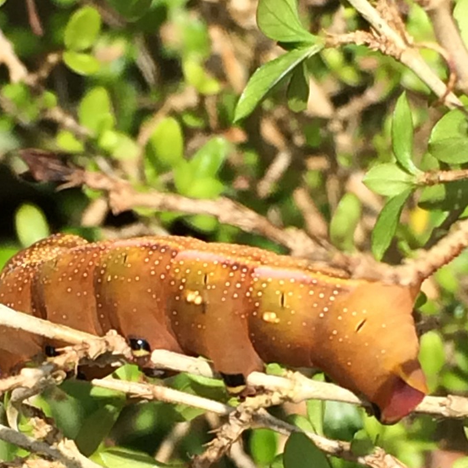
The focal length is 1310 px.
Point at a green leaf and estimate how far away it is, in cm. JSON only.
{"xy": [271, 78], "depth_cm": 19.1}
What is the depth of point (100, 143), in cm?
26.4
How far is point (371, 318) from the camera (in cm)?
18.5
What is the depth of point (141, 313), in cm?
20.5
